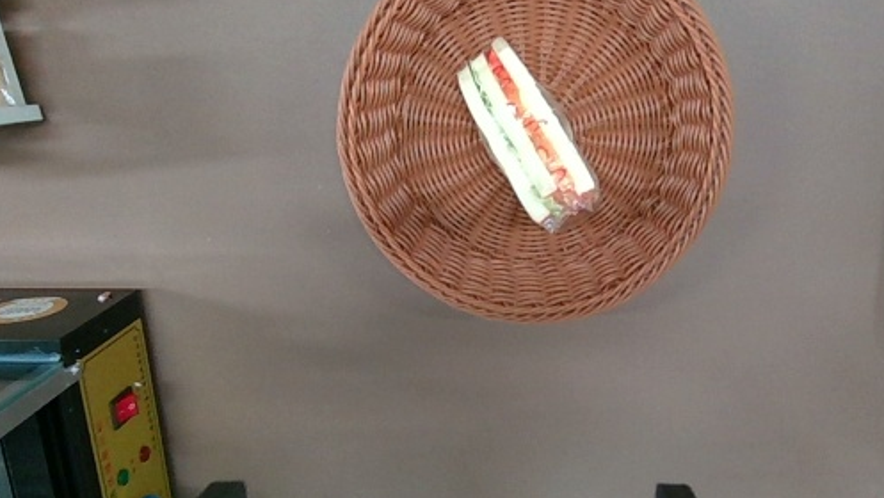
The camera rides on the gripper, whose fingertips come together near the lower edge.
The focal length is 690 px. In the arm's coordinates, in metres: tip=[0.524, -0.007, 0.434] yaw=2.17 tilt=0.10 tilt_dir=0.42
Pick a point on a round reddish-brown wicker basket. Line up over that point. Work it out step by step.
Round reddish-brown wicker basket: pixel (607, 31)
Spot straight below the gripper: (499, 200)
Offset right in the image ≈ 0.086 m
Offset up in the image ≈ 0.131 m
Image right, in the arm's axes = (cos(yaw), sin(yaw)) = (cos(2.17), sin(2.17)) = (-0.564, 0.826)
Image up, in the arm's axes = (-sin(yaw), cos(yaw)) = (-0.826, -0.564)
Move = offset right × image right + offset up × image up = 0.086 × (-0.564, 0.826) + 0.131 × (-0.826, -0.564) = (-0.157, -0.003) m
Target = tip + move = (0.524, -0.007) + (-0.157, -0.003) = (0.367, -0.010) m
Length of the move = √((-0.157)² + (-0.003)²) = 0.157 m
Lined up before the move (within 0.02 m)? 0.157 ≥ 0.02, so no
